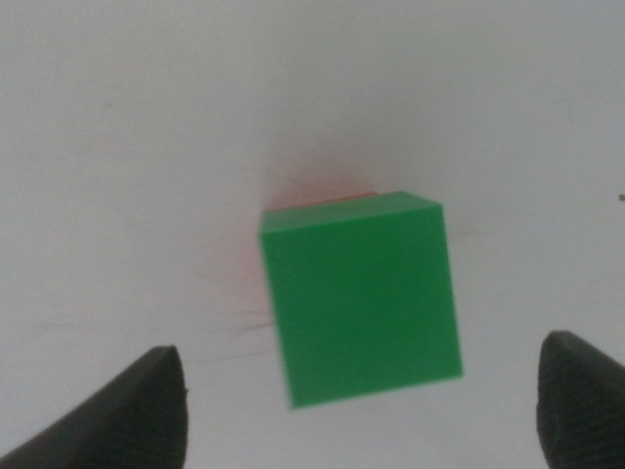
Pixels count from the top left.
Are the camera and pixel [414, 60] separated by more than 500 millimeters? No.
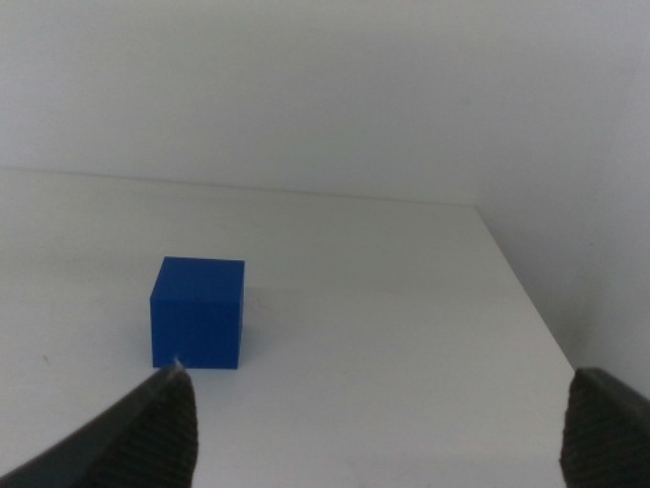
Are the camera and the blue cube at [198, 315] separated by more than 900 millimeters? No.
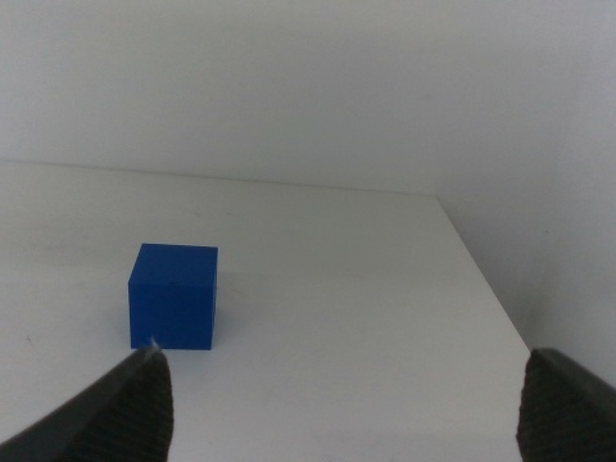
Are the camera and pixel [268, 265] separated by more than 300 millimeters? Yes.
